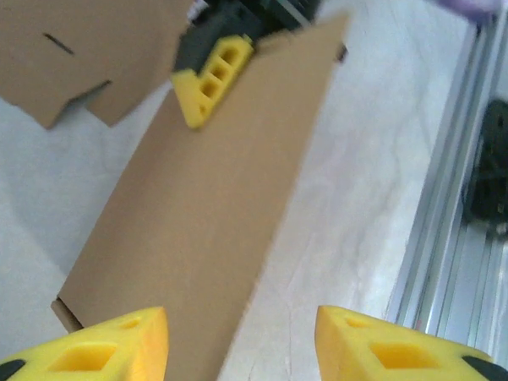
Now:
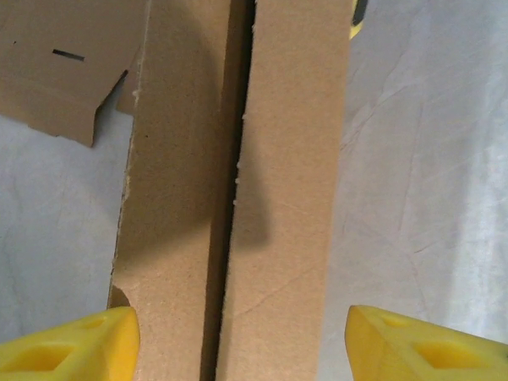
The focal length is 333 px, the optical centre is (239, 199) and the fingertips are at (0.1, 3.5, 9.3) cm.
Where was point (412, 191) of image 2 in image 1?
[305, 258]
